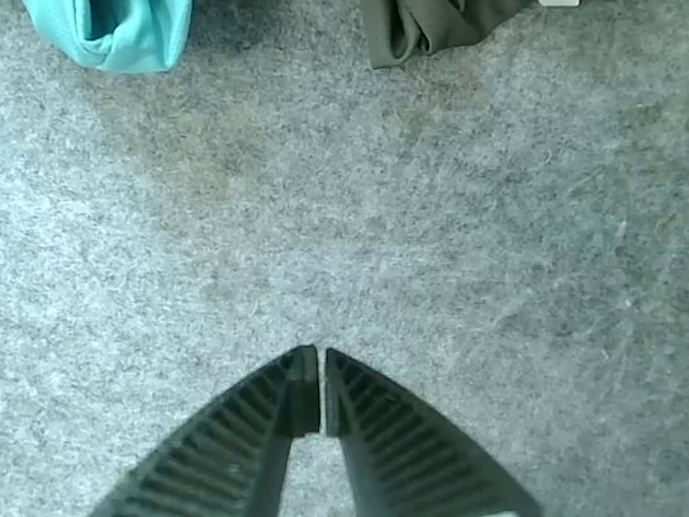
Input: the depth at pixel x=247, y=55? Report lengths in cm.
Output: I'd estimate 22.8 cm.
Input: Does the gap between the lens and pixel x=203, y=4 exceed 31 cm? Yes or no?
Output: No.
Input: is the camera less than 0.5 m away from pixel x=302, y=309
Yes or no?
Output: Yes.
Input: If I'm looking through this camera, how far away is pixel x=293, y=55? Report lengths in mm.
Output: Around 227 mm.
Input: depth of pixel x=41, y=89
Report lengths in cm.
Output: Roughly 23.4 cm from the viewpoint.
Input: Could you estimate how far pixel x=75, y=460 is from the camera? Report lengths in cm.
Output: It's roughly 24.8 cm from the lens.
